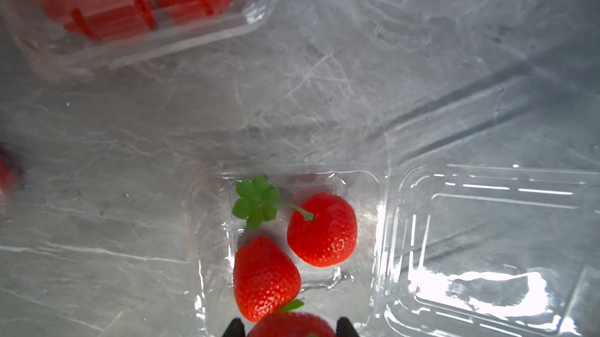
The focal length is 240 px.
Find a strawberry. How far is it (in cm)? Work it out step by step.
Pixel: (266, 278)
Edges: (234, 292), (290, 259)
Span in pixels = √((290 - 234)² + (292 - 259)²) = 65 px
True span ≈ 3.7 cm
Depth = focal length × true span / span in pixels = 240 × 3.7 / 65 = 13.7 cm
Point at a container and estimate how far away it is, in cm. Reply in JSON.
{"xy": [509, 281], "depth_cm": 18.2}
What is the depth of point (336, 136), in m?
0.141
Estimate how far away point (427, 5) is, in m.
0.126
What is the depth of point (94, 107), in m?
0.126
